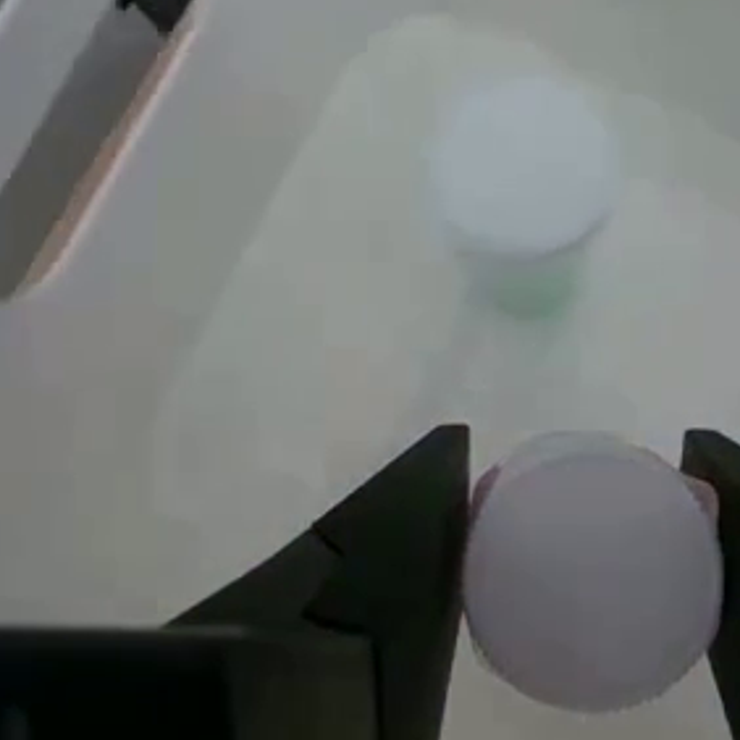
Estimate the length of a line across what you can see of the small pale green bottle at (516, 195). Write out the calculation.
Actual size ≈ 2.4 cm
Edge pixels: (434, 195), (615, 195)
Size in pixels = 615 - 434 = 181 px
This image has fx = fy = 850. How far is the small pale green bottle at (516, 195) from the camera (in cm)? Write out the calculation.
Depth = focal length × actual size / size in pixels = 850 × 2.4 / 181 = 11.3 cm
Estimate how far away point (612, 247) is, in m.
0.174
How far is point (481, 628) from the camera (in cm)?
8.6
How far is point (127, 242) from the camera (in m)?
0.140
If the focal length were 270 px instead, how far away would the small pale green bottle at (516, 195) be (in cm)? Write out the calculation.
Depth = focal length × actual size / size in pixels = 270 × 2.4 / 181 = 3.6 cm
